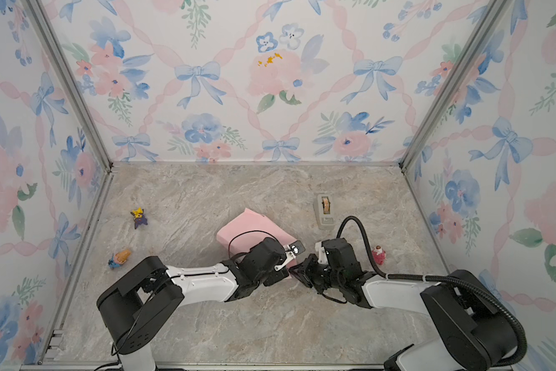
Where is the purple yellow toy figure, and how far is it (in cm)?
(139, 218), 104.4 cm
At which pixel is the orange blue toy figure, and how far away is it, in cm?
(119, 258), 94.5 cm
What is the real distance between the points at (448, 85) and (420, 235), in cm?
49.0
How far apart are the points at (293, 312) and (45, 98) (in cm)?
93.1
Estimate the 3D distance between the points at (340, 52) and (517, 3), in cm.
43.2
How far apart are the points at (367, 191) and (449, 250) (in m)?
0.322
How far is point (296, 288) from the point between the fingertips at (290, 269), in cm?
5.8
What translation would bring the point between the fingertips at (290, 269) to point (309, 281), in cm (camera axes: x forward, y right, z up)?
-9.3, 3.7, -1.0
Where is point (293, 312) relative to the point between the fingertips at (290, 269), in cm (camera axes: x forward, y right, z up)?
-5.7, 0.0, -10.6
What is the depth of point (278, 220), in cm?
108.1
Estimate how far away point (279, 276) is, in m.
0.807
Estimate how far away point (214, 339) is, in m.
0.828
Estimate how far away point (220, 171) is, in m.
1.229
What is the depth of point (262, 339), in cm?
82.8
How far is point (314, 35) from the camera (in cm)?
91.6
